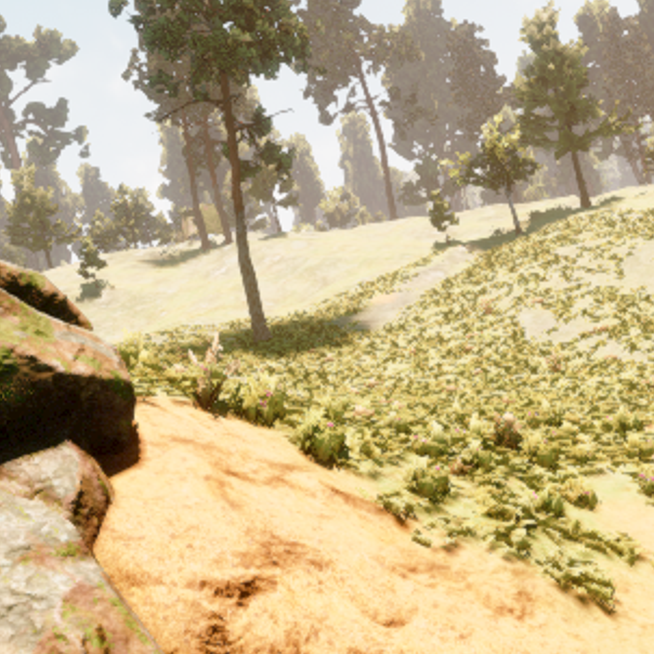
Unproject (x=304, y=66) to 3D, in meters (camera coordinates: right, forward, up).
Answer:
(-0.91, 34.97, 13.16)

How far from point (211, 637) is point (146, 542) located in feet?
3.11

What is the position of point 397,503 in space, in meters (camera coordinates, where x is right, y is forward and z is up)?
(0.80, 7.47, -1.89)

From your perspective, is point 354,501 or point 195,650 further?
point 354,501

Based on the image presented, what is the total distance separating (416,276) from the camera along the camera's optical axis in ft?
117

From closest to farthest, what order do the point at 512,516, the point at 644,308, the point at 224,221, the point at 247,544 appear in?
the point at 247,544 < the point at 512,516 < the point at 644,308 < the point at 224,221

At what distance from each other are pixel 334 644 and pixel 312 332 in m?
27.4

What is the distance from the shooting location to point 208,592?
544cm

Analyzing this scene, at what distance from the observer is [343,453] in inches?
346

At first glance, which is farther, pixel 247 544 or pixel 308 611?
pixel 247 544

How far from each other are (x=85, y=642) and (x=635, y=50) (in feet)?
268

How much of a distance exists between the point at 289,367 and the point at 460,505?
16834 mm

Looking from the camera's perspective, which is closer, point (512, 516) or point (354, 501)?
point (354, 501)

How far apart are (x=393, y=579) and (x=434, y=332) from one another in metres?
22.7

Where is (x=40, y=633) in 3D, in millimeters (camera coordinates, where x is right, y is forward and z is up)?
(-1581, 4276, -1732)

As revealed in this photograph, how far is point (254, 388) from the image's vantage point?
9.61 meters

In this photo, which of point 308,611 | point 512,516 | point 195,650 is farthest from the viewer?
point 512,516

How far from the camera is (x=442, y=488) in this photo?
848cm

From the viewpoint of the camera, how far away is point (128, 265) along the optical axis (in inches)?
2368

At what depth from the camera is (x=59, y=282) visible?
57.9 meters

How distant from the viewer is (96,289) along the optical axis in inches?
2071

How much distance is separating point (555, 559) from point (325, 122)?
73.3 metres

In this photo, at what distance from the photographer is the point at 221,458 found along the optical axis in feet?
23.8
